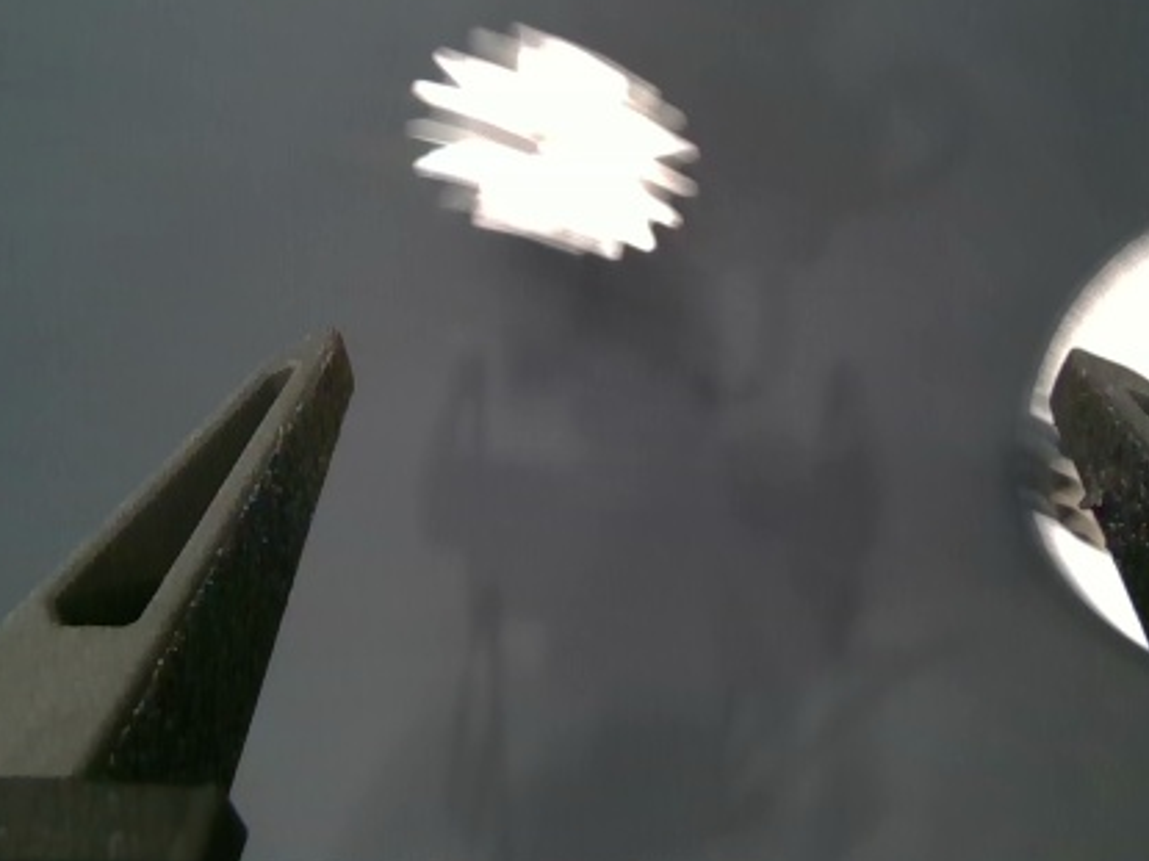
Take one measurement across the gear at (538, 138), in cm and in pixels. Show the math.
Real size ≈ 8.5 cm
Edges: (413, 93), (691, 195)
Size in the image = √((691 - 413)² + (195 - 93)²) = 296 px
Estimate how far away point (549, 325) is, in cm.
26.6
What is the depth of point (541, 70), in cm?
22.7
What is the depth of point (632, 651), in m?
0.28
